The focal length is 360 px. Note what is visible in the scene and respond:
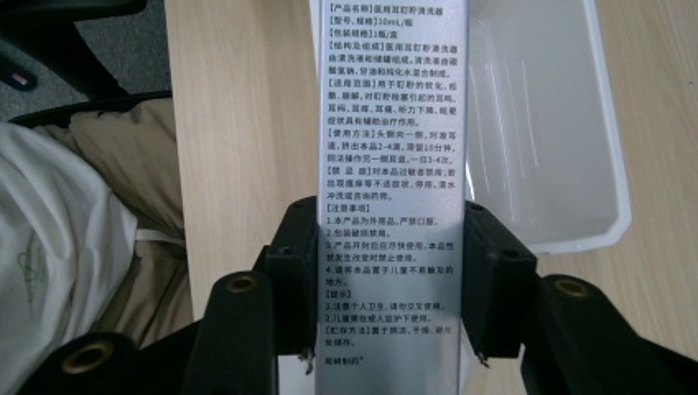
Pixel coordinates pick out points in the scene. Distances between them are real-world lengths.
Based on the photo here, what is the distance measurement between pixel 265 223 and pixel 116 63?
101.9 cm

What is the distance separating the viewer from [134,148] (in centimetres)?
42.6

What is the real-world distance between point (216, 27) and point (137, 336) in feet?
1.148

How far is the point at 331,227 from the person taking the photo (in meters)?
0.085

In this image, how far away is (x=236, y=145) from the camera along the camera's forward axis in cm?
35.2

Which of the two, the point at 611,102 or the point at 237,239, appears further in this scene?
the point at 237,239

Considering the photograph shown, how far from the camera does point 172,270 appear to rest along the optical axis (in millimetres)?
429

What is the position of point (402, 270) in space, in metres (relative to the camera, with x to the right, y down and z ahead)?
(0.013, 0.018, 0.086)

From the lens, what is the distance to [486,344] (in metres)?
0.076

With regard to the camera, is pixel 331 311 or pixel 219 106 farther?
pixel 219 106

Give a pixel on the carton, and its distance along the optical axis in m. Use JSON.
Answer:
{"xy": [392, 124], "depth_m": 0.086}

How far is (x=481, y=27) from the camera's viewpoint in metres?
0.356

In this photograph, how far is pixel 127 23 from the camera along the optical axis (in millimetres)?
1057

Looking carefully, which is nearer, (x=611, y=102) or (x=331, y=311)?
(x=331, y=311)

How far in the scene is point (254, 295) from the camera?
0.065 meters

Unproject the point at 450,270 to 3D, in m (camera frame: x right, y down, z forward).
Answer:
(0.025, 0.018, 0.087)

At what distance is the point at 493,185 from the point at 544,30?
0.452ft

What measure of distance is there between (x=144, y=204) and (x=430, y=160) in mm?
441
